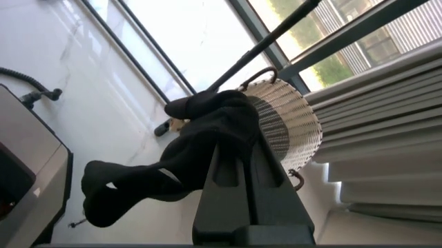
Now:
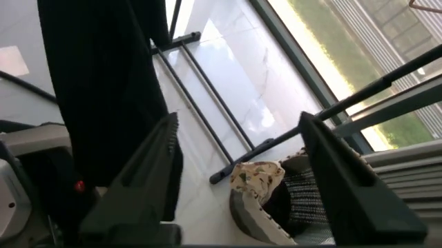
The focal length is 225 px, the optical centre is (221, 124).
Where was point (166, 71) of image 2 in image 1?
[89, 14]
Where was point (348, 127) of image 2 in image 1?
[288, 70]
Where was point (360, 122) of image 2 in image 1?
[297, 65]
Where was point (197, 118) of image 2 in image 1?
[133, 69]
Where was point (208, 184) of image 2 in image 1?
[154, 137]
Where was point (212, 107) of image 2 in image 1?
[149, 56]
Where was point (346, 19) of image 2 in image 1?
out of view
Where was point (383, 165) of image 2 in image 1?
[316, 103]
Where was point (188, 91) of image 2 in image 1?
[120, 38]
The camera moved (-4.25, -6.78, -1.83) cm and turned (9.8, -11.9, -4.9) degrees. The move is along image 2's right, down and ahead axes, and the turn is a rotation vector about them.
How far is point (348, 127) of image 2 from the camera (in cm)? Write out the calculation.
Match in image 1: (288, 70)
Lens distortion: small
With the camera's turn undone = (288, 70) rotated by (-9.8, 11.9, 4.9) degrees = (344, 115)
Disparity in y = 115 − 127 = -12 px
Pixels from centre = 115 − 124 = -9 px
Depth = (focal length × move down − pixels from centre × move ahead) / disparity = (225 × (-6.78) − (-9) × (-1.83)) / (-12) = (-1525.5 − 16.47) / (-12) = -1541.97 / (-12) = 128.5 cm
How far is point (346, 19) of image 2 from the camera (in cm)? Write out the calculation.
Match in image 1: out of view, so can't triangulate
Estimated depth ≈ 121.1 cm
